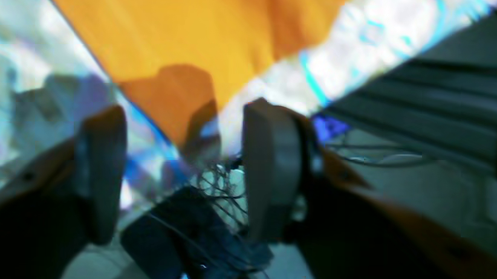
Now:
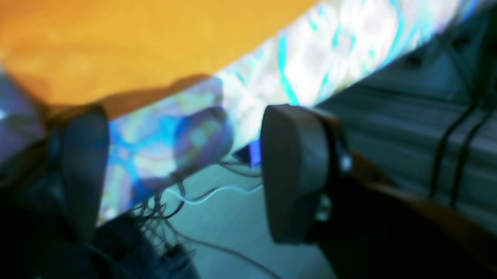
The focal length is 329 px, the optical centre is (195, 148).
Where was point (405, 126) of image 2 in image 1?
[464, 104]
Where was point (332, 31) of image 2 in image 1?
[358, 26]
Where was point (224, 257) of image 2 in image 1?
hidden
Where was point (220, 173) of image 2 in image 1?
hidden
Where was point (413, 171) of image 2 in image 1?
[477, 147]
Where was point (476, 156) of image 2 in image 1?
out of view
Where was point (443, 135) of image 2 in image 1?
out of view
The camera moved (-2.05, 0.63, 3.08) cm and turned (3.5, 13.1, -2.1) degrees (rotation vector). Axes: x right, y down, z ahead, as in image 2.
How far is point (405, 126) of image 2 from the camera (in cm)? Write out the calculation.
Match in image 1: (464, 104)
Lens distortion: small
With the camera's turn undone = (464, 104) rotated by (-3.5, -13.1, 2.1) degrees = (357, 136)
Shift in x = 357 − 405 = -48 px
Pixels from centre = 357 − 195 = 162 px
Depth = (focal length × move right − pixels from centre × move ahead) / shift = (329 × (-2.05) − 162 × 3.08) / (-48) = (-674.45 − 498.96) / (-48) = -1173.41 / (-48) = 24.4 cm
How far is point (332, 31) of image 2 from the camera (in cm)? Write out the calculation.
Match in image 1: (358, 26)
Lens distortion: small
With the camera's turn undone = (358, 26) rotated by (-3.5, -13.1, 2.1) degrees = (274, 61)
Shift in x = 274 − 332 = -58 px
Pixels from centre = 274 − 195 = 79 px
Depth = (focal length × move right − pixels from centre × move ahead) / shift = (329 × (-2.05) − 79 × 3.08) / (-58) = (-674.45 − 243.32) / (-58) = -917.77 / (-58) = 15.8 cm
